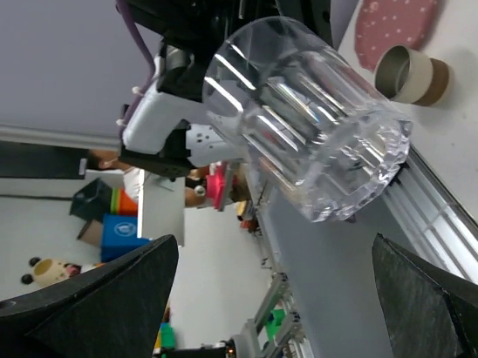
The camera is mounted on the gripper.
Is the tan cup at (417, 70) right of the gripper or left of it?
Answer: Right, I think.
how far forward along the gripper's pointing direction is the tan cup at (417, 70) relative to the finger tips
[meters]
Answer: Approximately 0.331 meters.
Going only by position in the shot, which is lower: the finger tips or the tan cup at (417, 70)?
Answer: The finger tips are lower in the shot.
